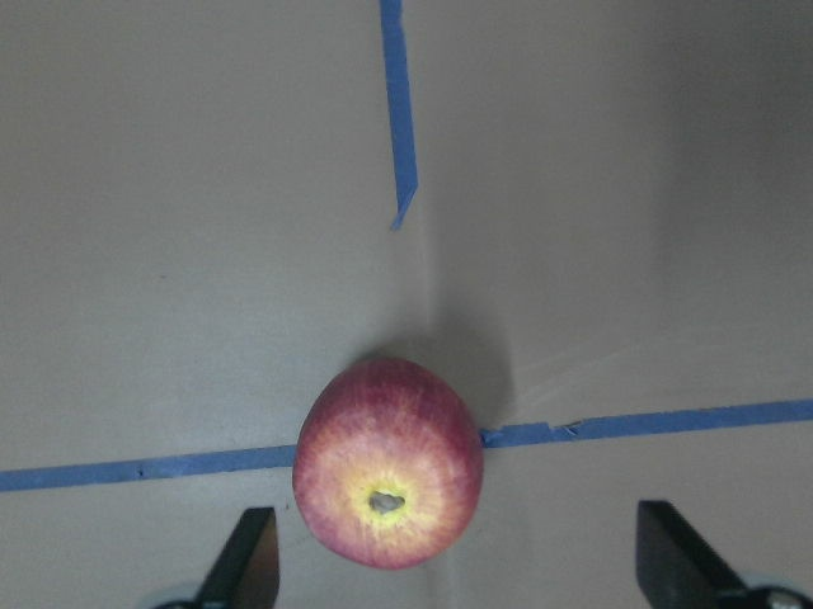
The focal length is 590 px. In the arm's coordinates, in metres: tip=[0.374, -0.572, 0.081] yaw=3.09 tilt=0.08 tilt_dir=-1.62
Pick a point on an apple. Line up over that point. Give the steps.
Apple: pixel (388, 463)
Where the gripper would land: (444, 469)
Offset right in the picture ≈ -0.019 m
Offset up in the picture ≈ 0.003 m
Picture right, in the arm's axes = (cos(yaw), sin(yaw)) = (cos(3.09), sin(3.09)) = (-0.999, 0.052)
Picture up, in the arm's axes = (-sin(yaw), cos(yaw)) = (-0.052, -0.999)
Move = offset right × picture right + offset up × picture up = -0.019 × (-0.999, 0.052) + 0.003 × (-0.052, -0.999) = (0.019, -0.004) m
Target = tip + move = (0.374, -0.572) + (0.019, -0.004) = (0.393, -0.576) m
Distance to move = √(0.019² + (-0.004)²) = 0.019 m
Lined up before the move (within 0.02 m)? 0.019 < 0.02, so yes
